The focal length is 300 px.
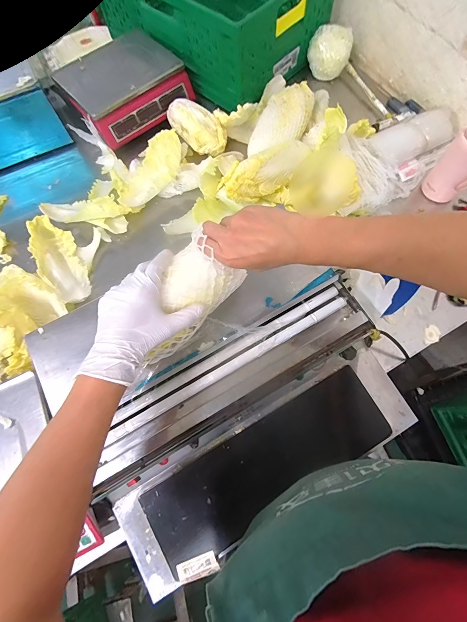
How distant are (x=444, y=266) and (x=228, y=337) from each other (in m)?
0.273

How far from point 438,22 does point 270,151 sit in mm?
487

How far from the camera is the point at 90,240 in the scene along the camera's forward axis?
73.7cm

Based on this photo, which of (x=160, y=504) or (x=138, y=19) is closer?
(x=160, y=504)

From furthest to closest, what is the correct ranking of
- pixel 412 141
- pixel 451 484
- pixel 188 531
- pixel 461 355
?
pixel 461 355, pixel 412 141, pixel 188 531, pixel 451 484

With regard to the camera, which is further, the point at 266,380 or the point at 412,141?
the point at 412,141

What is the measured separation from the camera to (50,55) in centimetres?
126.2

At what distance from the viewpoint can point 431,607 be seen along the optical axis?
6.02 inches

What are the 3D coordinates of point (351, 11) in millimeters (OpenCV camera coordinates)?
(323, -825, 820)

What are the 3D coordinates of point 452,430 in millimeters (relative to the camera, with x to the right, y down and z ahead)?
(537, 295, 733)

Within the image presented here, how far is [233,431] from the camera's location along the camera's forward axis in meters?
0.470

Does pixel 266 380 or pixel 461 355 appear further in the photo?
pixel 461 355

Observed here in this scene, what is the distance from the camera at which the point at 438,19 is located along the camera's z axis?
668mm

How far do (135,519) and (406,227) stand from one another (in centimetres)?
51.3

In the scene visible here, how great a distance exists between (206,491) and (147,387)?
178 mm

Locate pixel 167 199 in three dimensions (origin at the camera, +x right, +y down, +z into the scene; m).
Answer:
(-0.171, -0.290, 0.773)

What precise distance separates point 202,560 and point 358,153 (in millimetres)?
815

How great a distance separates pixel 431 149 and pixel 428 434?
0.726 m

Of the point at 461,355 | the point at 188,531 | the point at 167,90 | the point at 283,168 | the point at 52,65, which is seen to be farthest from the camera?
the point at 52,65

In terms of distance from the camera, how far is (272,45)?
75.7 centimetres

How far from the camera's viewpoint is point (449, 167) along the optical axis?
2.076 feet

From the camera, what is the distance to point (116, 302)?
347 millimetres

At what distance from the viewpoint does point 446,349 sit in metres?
1.122
